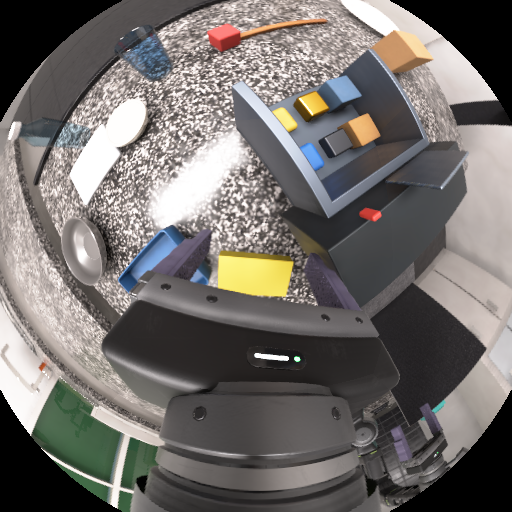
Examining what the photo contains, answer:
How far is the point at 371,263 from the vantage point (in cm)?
14.2

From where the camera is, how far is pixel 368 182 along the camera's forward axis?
0.526 ft

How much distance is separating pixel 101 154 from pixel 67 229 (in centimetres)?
20.3

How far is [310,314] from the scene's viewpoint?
0.234ft

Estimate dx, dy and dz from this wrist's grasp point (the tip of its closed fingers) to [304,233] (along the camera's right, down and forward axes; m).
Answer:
(0.050, -0.020, 0.005)

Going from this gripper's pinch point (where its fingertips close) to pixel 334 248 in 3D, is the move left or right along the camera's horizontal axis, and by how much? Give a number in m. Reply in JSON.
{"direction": "right", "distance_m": 0.060}

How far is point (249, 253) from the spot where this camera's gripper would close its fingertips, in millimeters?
152

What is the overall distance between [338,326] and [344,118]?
36.6cm

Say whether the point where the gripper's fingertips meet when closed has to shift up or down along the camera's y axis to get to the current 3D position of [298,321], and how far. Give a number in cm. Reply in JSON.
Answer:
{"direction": "down", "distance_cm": 3.2}

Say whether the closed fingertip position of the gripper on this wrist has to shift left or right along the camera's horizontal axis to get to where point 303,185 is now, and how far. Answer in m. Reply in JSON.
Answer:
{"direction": "right", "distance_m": 0.048}

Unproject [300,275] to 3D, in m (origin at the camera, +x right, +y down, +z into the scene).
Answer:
(0.097, 0.043, 0.371)

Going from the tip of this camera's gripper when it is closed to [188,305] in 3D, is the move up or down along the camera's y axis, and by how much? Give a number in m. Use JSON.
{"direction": "down", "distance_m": 0.024}

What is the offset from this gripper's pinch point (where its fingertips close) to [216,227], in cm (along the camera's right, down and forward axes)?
(-7.9, -4.9, 13.4)

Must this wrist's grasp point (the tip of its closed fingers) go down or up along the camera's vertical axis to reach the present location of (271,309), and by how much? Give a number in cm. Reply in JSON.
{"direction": "down", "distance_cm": 2.7}

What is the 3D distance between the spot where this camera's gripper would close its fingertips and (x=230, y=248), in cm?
16.1

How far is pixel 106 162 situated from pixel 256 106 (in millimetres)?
335

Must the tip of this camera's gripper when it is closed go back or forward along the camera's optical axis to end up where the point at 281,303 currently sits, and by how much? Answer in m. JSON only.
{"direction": "back", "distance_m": 0.111}

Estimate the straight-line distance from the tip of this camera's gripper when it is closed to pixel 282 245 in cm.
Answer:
16.5

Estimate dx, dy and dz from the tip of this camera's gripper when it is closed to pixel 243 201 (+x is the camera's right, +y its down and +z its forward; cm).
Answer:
(-2.7, -9.4, 12.0)

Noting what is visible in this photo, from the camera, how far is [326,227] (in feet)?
0.540
